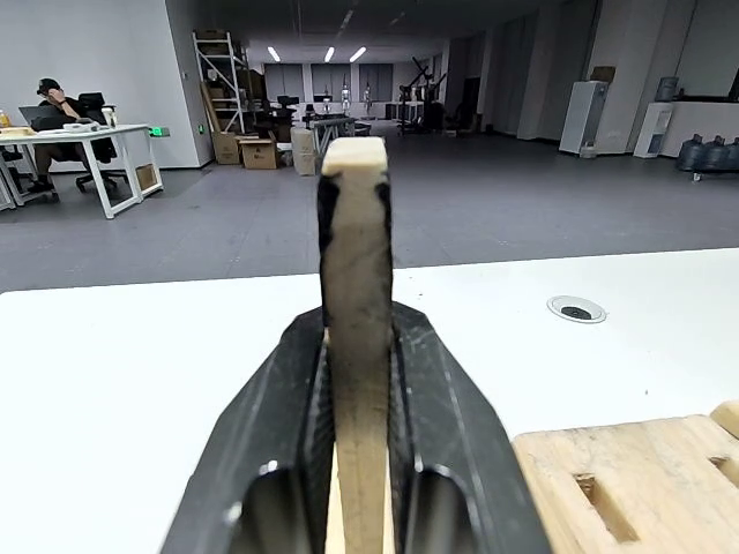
Question: Estimate the distance between the camera and point (129, 401).
Answer: roughly 28.9 cm

Question: Depth of point (471, 398) from the viewer?
Answer: roughly 6.1 cm

Question: In terms of distance from the camera, does point (722, 462) exceed point (649, 289)? (yes/no)
Answer: no

Question: Ranking point (383, 448) and point (532, 386) by distance from the camera, which comes out farther?
Answer: point (532, 386)

Question: Depth estimate for point (91, 484), please.
Answer: roughly 22.6 cm

